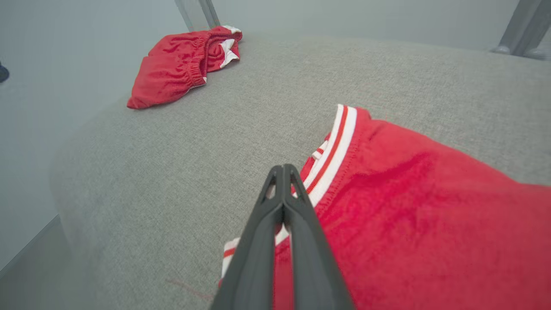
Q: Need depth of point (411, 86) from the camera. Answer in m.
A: 0.213 metres
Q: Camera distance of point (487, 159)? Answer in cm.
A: 14.5 centimetres
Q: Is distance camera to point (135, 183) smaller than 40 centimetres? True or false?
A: True
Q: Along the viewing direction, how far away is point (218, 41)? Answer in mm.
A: 366 millimetres
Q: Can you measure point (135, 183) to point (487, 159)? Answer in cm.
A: 31.0 centimetres
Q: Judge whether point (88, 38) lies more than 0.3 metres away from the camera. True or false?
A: True
